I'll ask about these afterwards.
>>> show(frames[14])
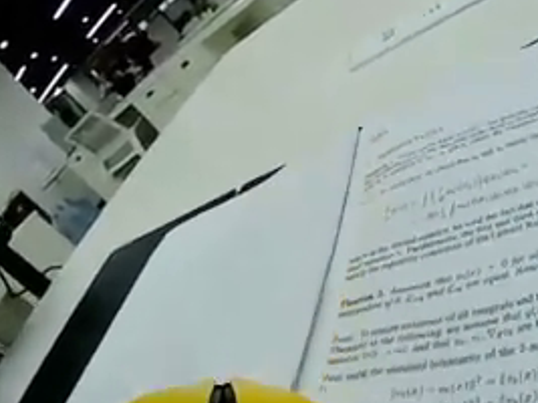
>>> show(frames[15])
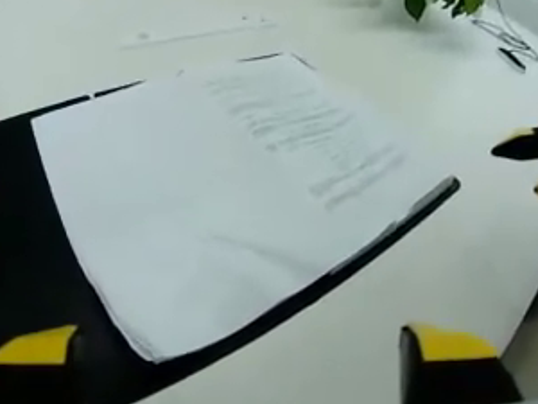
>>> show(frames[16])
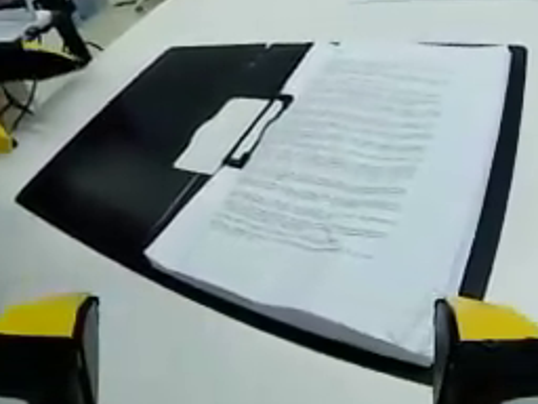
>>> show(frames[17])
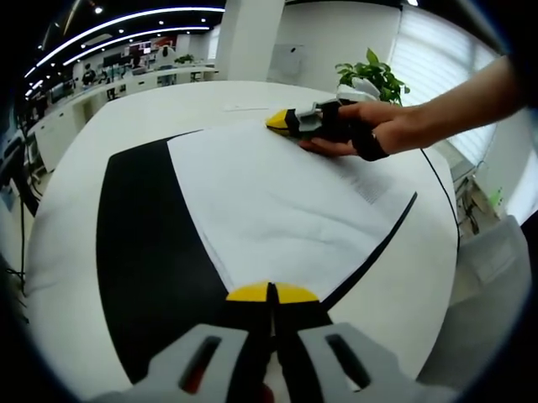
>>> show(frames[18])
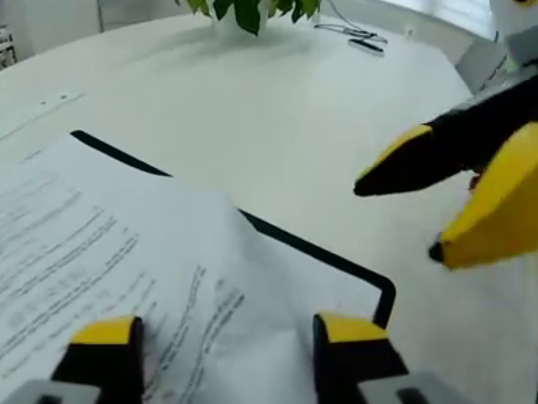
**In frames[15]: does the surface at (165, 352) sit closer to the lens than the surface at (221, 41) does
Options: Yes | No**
Yes

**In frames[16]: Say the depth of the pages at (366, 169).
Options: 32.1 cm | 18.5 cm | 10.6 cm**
32.1 cm

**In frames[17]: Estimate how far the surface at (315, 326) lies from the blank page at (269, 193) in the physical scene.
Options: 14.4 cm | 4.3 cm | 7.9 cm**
14.4 cm

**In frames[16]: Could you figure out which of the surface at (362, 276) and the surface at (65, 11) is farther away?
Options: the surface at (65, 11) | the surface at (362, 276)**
the surface at (65, 11)

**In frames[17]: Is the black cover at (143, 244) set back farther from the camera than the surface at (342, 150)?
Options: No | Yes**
No

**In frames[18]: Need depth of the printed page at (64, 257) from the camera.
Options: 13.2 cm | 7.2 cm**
13.2 cm

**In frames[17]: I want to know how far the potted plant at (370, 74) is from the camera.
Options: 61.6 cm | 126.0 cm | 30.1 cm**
61.6 cm

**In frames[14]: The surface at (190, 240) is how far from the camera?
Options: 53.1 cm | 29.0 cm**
29.0 cm

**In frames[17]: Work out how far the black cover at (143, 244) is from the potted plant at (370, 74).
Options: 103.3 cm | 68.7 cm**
103.3 cm

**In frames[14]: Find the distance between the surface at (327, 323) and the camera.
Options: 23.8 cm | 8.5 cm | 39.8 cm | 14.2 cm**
14.2 cm

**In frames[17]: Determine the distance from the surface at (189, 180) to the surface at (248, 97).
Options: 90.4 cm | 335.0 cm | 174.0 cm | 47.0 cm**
47.0 cm

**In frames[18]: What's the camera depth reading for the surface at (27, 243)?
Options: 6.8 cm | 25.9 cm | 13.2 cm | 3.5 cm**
13.2 cm

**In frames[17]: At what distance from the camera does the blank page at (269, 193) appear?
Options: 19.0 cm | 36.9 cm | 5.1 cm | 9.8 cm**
19.0 cm

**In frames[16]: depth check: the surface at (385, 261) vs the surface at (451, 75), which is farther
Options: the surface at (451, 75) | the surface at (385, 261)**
the surface at (451, 75)

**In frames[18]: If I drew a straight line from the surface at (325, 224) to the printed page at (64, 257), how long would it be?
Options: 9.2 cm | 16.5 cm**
16.5 cm

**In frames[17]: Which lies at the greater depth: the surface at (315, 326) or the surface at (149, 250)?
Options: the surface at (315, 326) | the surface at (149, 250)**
the surface at (149, 250)

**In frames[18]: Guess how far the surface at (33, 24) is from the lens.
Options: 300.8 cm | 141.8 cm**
141.8 cm

